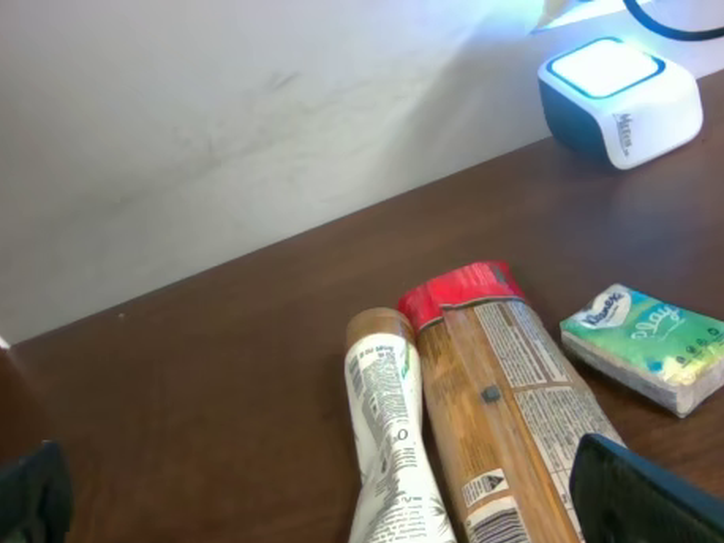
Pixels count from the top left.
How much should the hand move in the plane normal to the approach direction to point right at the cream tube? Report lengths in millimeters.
right by 33 mm; down by 116 mm
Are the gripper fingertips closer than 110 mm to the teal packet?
no
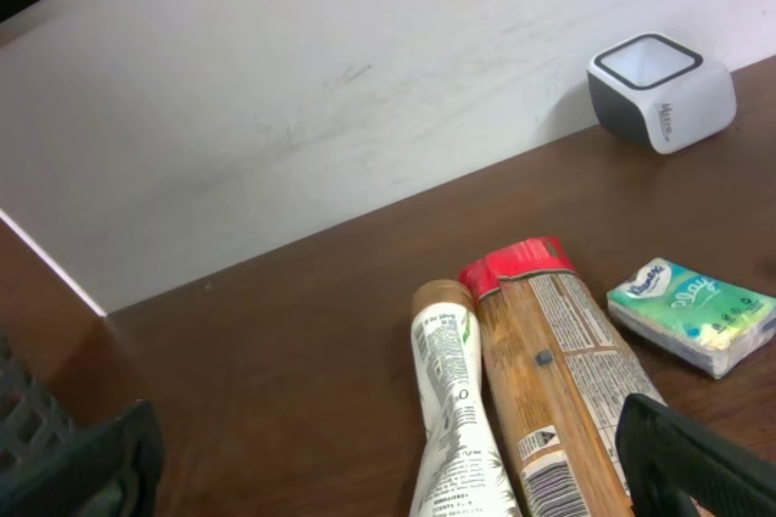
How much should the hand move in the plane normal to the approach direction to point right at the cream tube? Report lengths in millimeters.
right by 33 mm; down by 116 mm
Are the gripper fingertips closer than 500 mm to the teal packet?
yes
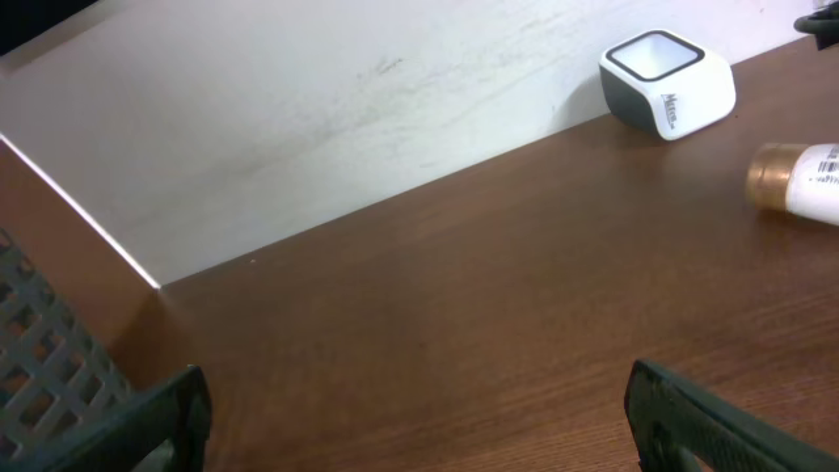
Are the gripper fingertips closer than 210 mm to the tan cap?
no
